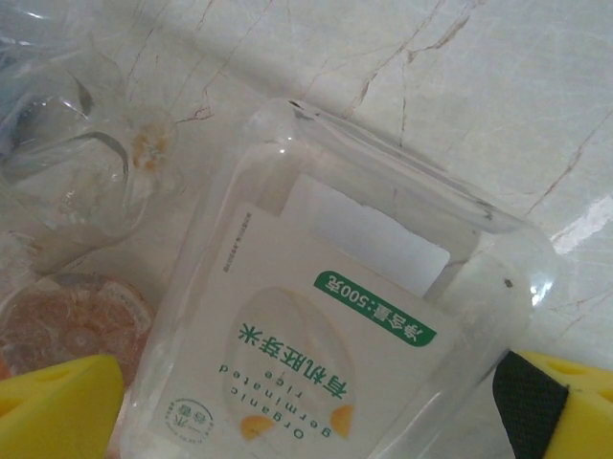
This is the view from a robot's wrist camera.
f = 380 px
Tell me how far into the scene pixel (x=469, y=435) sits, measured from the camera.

0.147 m

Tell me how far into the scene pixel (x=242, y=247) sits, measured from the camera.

0.095 m

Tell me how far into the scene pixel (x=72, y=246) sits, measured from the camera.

0.182 m

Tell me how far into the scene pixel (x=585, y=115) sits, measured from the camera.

0.112 m

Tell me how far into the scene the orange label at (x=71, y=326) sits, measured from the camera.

0.137 m

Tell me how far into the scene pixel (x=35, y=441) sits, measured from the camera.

0.065 m

